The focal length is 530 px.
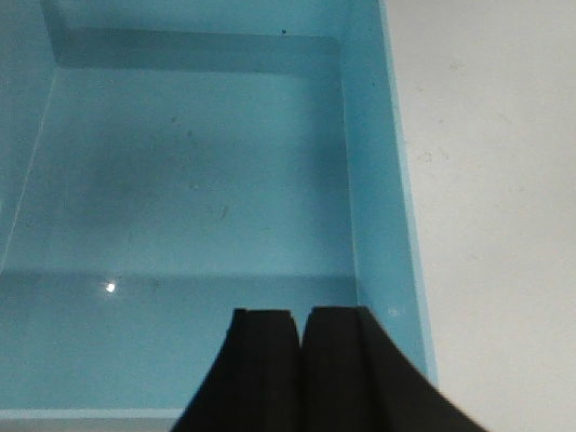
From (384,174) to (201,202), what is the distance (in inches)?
5.13

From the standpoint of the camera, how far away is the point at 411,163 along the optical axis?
15.48 inches

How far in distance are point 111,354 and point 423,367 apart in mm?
179

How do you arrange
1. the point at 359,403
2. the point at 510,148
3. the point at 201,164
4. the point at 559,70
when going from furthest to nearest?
the point at 559,70 → the point at 510,148 → the point at 201,164 → the point at 359,403

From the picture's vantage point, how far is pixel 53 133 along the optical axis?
0.38m

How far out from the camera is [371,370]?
91 mm

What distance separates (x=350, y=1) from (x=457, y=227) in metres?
0.18

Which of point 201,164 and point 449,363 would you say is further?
point 201,164

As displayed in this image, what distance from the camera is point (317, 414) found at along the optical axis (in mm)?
84

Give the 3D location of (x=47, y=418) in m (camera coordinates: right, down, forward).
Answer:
(-0.089, 0.075, 0.202)

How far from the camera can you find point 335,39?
41.8 centimetres

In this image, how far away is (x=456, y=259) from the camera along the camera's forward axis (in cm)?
35.9

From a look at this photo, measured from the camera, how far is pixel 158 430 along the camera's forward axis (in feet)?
0.96

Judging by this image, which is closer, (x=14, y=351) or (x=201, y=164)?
(x=14, y=351)

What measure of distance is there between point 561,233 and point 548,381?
104 mm

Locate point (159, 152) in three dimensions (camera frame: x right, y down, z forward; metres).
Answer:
(-0.089, -0.044, 0.372)

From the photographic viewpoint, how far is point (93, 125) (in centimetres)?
37.9

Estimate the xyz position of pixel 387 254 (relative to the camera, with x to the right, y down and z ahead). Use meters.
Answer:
(0.053, 0.020, 0.283)

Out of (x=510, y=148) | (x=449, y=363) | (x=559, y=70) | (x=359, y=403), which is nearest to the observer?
(x=359, y=403)

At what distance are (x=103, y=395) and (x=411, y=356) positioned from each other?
170mm

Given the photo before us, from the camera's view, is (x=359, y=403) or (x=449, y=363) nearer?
(x=359, y=403)

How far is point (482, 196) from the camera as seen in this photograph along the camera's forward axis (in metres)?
0.38
